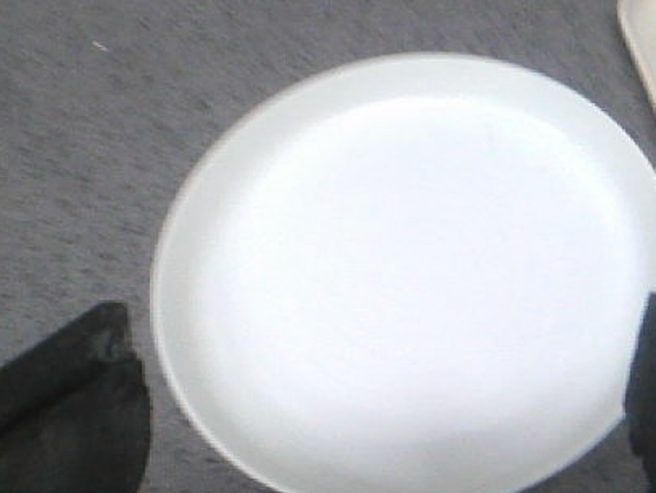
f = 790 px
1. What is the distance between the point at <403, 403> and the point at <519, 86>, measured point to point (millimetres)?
Estimated: 139 millimetres.
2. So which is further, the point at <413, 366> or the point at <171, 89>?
The point at <171, 89>, by depth.
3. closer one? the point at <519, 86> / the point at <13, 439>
The point at <13, 439>, I think.
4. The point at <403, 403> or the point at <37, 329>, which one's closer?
The nearer one is the point at <403, 403>.
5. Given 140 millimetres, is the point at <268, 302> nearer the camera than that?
no
